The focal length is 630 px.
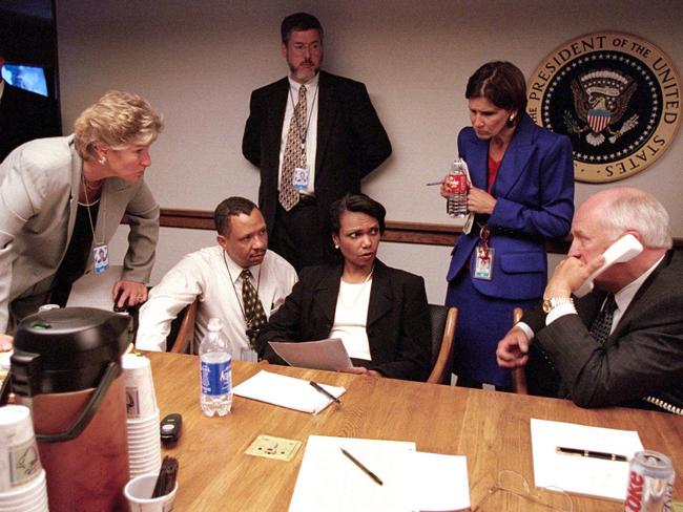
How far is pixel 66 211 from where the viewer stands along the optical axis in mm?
2262

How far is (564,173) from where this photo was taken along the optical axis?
7.92ft

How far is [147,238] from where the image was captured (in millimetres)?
2748

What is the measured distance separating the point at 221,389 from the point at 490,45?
2747 mm

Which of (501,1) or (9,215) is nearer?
(9,215)

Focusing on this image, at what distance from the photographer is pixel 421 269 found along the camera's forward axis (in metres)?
3.84

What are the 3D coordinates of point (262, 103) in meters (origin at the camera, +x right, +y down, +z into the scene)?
(-0.46, -0.89, 3.65)

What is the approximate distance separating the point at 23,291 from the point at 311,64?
1873mm

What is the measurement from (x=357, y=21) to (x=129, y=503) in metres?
3.24

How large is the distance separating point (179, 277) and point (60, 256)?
444 mm

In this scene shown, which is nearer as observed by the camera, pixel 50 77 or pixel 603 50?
pixel 603 50

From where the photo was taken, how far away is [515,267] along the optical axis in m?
2.49

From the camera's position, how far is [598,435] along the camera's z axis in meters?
1.43

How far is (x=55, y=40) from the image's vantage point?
14.0 feet

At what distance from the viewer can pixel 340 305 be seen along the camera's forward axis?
2.42 m

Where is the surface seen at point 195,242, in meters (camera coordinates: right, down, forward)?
(-0.99, -0.09, 4.28)

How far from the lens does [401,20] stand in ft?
11.9

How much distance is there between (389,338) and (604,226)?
2.95ft

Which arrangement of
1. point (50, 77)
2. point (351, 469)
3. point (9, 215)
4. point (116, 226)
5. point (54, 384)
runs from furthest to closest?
point (50, 77), point (116, 226), point (9, 215), point (351, 469), point (54, 384)

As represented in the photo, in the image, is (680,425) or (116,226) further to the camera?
(116,226)

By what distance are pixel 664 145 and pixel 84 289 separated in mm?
2942

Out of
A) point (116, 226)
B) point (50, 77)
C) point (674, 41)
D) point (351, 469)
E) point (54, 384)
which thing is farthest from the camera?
point (50, 77)

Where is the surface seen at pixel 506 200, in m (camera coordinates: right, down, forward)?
(0.64, -0.21, 2.42)
